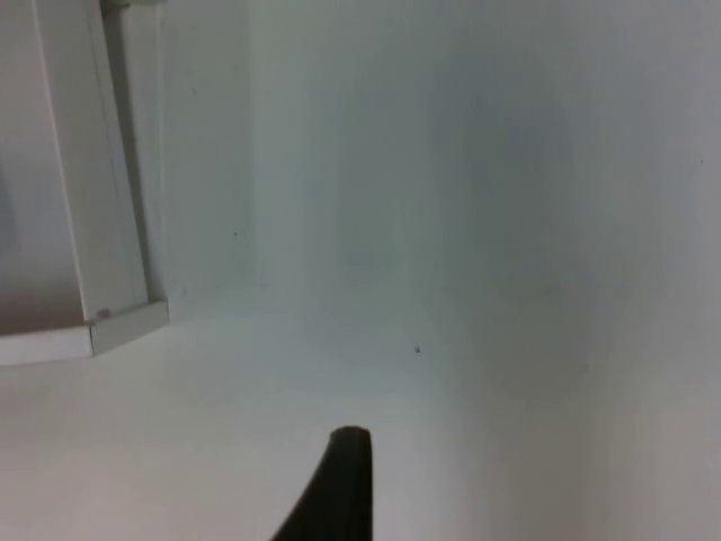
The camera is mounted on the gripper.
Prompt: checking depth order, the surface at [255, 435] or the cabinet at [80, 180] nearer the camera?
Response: the cabinet at [80, 180]

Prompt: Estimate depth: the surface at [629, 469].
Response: 30.3 centimetres

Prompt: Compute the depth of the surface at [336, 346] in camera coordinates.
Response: 31.9 centimetres

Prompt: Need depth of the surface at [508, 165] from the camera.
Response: 31.3 centimetres

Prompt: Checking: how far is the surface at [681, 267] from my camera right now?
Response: 30.4 centimetres

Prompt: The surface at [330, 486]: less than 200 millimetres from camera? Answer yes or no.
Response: yes

